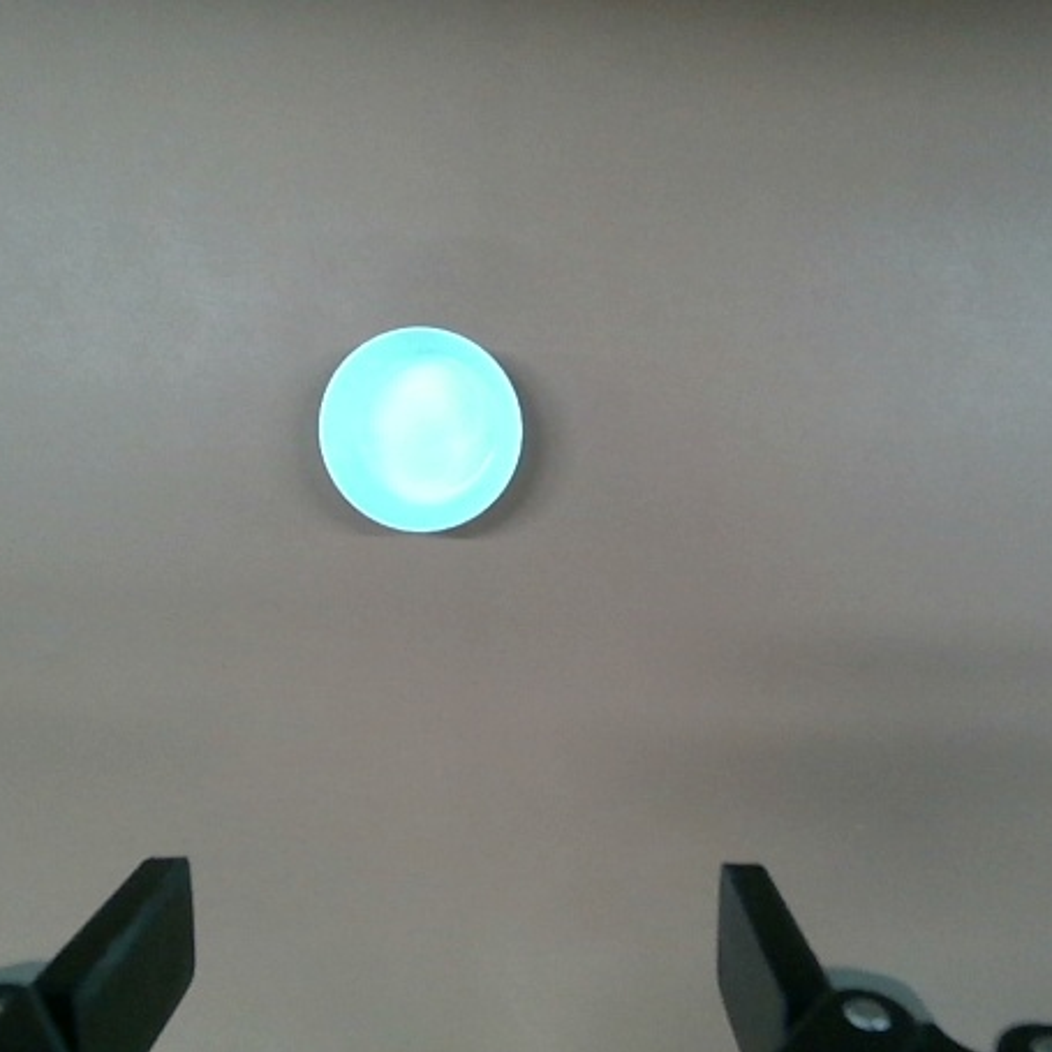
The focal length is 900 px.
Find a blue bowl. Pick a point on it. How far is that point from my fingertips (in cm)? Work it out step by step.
Where the fingertips would meet: pixel (464, 884), depth ≈ 16.4 cm
Blue bowl: pixel (421, 431), depth ≈ 56.1 cm
Forward = object depth − fingertip depth = 56.1 − 16.4 = 39.7 cm
Right of the fingertips ≈ -5.3 cm
Down from the fingertips ≈ -13.9 cm
Straight-line distance = √(forward² + right² + down²) = √(39.7² + (-5.3)² + (-13.9)²) = 42.4 cm
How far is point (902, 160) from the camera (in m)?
0.542
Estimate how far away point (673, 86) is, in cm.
53.8
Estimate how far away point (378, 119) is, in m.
0.543
